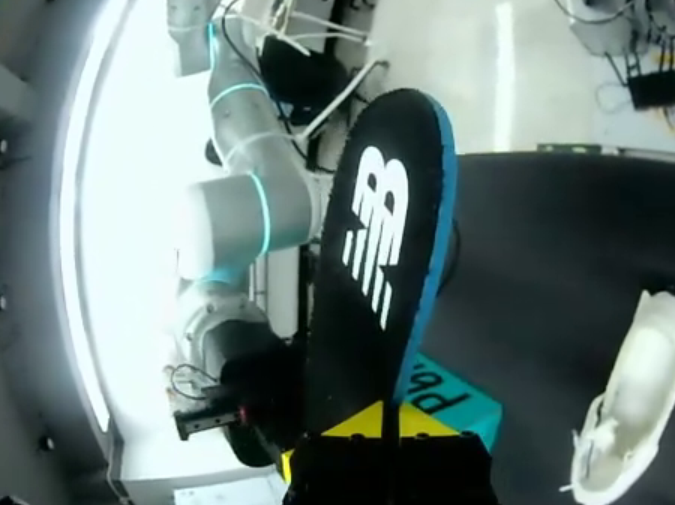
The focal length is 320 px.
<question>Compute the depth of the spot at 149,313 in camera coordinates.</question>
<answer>2.691 meters</answer>
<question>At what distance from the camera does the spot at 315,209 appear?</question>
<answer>0.370 meters</answer>
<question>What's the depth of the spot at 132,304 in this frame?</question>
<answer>2.606 meters</answer>
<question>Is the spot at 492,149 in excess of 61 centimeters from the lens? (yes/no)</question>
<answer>Yes</answer>
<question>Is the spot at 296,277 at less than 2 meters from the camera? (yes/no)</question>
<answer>No</answer>
